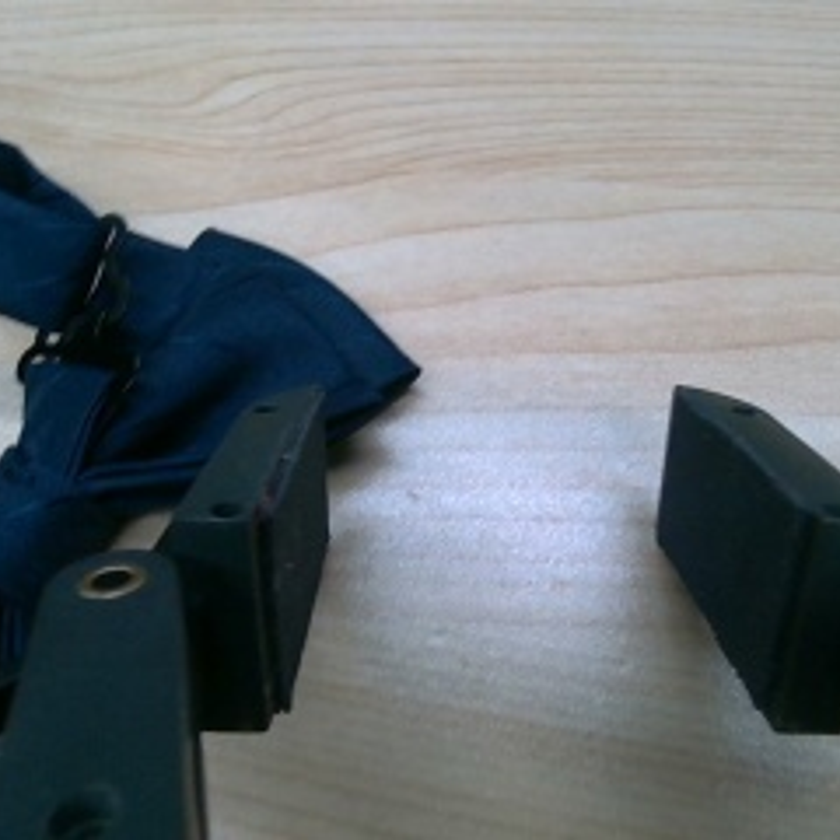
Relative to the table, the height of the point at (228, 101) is zero centimetres.
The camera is eleven centimetres above the table.
